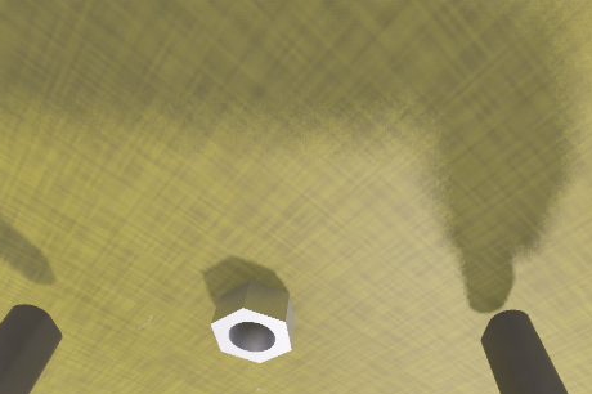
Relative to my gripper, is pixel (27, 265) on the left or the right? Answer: left
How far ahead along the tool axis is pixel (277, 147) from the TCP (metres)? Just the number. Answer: 0.012
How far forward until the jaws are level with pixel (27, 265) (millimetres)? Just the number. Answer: 13
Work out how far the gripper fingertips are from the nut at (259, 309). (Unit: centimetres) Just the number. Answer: 0.6
